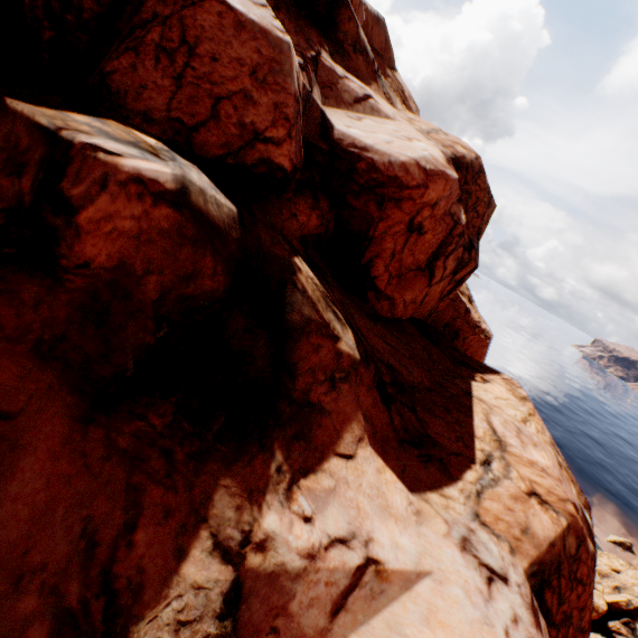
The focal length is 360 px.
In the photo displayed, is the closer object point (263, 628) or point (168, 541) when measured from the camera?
point (168, 541)

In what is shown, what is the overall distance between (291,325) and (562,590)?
9.56 meters

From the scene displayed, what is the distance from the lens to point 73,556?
4.56 m

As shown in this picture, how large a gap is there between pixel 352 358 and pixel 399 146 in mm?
7235

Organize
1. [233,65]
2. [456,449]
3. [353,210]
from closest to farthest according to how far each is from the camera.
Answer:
[233,65] < [456,449] < [353,210]

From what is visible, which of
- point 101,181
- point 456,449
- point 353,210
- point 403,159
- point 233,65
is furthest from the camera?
point 353,210

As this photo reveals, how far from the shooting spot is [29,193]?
5.51 metres

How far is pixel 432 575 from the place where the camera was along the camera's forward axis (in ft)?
24.4

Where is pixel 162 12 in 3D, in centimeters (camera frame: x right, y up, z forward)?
(-368, 717, 847)

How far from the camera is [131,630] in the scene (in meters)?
4.58

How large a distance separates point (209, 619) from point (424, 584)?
4439 millimetres

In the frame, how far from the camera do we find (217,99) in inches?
347

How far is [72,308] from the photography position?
5926 millimetres

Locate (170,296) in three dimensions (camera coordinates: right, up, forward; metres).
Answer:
(-2.81, 0.43, 6.66)

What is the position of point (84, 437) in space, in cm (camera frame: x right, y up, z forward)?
(-368, -186, 542)

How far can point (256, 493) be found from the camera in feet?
21.6

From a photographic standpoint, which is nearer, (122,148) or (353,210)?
(122,148)

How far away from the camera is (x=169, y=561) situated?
5234 mm

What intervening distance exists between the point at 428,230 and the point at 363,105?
554 cm

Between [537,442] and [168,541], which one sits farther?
[537,442]

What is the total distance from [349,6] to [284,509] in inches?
786

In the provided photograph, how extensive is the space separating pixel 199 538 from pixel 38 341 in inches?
161

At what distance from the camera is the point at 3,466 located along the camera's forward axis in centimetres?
449
